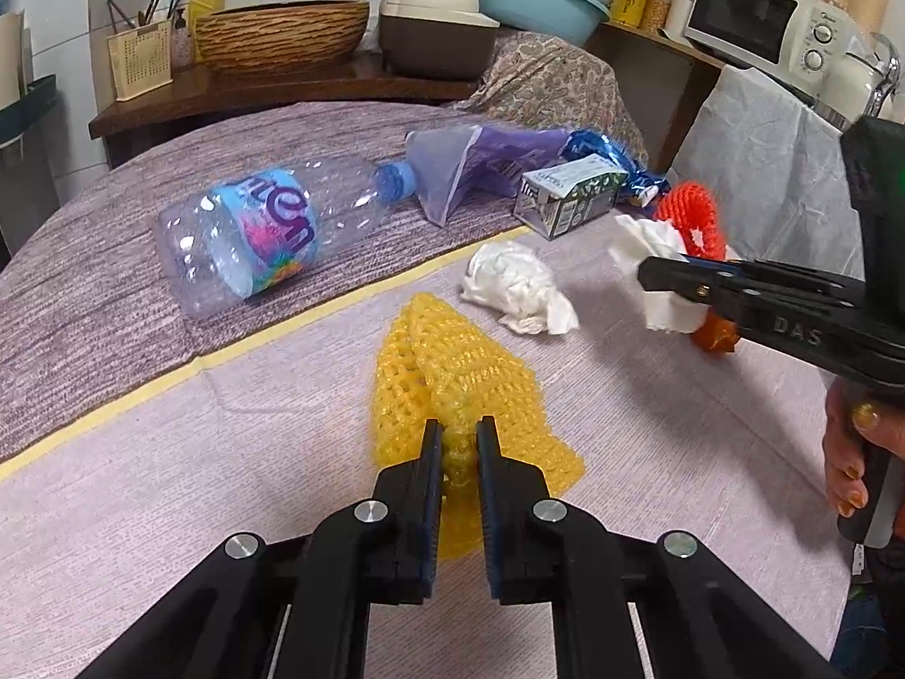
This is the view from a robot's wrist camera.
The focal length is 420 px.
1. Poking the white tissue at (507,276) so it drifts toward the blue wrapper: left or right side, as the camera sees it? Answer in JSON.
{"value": "left"}
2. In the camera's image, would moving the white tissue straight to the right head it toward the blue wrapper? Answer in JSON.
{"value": "yes"}
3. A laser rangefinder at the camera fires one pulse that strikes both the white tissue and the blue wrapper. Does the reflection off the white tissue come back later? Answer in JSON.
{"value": "no"}
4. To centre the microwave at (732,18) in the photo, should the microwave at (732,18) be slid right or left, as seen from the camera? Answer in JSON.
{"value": "left"}
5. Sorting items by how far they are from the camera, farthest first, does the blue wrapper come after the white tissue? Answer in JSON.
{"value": "no"}
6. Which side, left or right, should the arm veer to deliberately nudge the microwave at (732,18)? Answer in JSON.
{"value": "right"}
